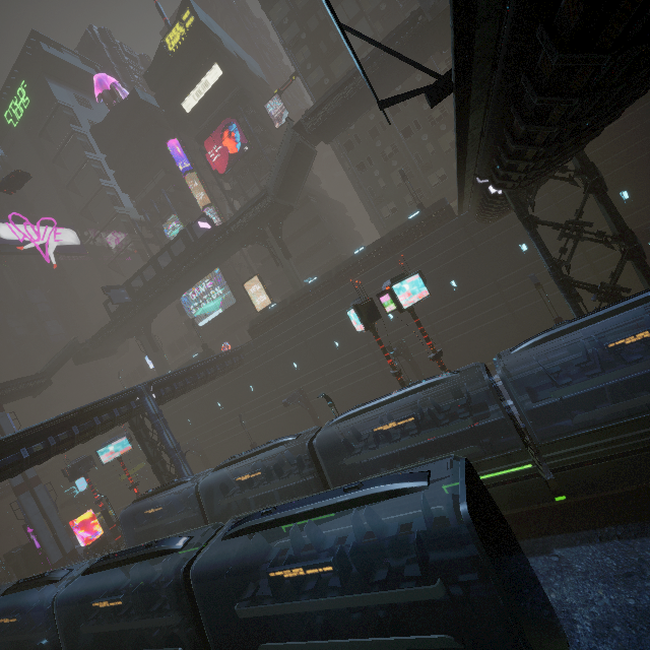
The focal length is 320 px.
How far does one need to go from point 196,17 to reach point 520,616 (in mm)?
62792

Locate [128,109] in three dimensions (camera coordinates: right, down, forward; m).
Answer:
(-30.37, -33.35, 50.22)

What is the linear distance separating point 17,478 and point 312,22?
61.0 m

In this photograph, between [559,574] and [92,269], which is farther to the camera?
[92,269]

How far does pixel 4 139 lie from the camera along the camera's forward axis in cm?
6969

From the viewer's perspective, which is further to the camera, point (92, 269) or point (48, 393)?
point (48, 393)

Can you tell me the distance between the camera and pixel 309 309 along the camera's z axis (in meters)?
32.9

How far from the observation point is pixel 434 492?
41.3 feet

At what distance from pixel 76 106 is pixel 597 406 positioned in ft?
304

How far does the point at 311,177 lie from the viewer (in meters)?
52.9

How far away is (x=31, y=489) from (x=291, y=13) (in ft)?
199

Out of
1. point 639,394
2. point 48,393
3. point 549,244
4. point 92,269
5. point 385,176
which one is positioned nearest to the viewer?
point 639,394

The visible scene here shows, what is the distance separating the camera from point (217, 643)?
8.74m

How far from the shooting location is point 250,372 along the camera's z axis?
3709cm

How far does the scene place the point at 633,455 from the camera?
998 centimetres

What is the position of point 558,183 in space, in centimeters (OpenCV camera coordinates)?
(1688, -1026, 2353)

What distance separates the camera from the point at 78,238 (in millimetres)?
66000

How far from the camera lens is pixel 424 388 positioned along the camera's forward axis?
42.9 feet

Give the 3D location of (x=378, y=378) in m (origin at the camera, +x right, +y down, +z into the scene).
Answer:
(5.16, 5.16, 31.42)

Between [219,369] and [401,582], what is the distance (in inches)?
1149

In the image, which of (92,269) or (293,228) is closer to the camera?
(293,228)

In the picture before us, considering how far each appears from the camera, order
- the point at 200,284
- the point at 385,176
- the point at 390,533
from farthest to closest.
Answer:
the point at 200,284
the point at 385,176
the point at 390,533

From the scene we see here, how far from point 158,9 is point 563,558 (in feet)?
231
